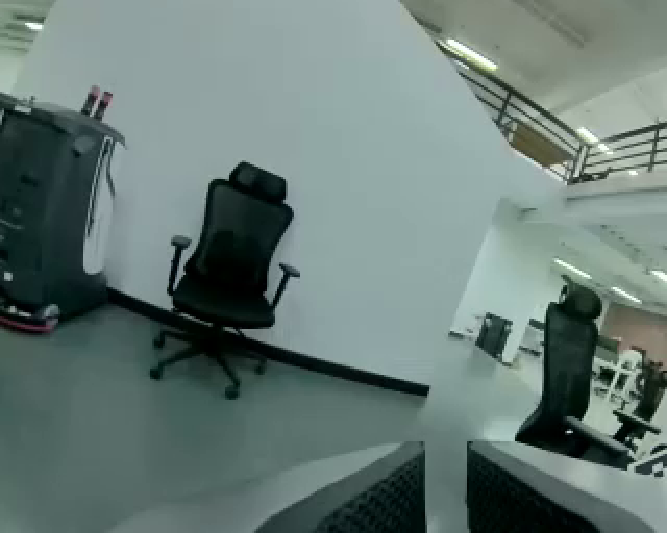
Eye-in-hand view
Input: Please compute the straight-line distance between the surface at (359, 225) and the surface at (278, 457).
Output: Roughly 4.9 ft
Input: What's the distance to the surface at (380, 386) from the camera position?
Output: Roughly 7.6 ft
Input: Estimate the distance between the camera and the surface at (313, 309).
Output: Roughly 7.3 ft
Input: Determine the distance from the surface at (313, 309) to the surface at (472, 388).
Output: Roughly 6.4 ft
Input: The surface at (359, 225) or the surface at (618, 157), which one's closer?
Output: The surface at (359, 225)
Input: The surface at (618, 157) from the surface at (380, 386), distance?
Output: Roughly 14.0 ft
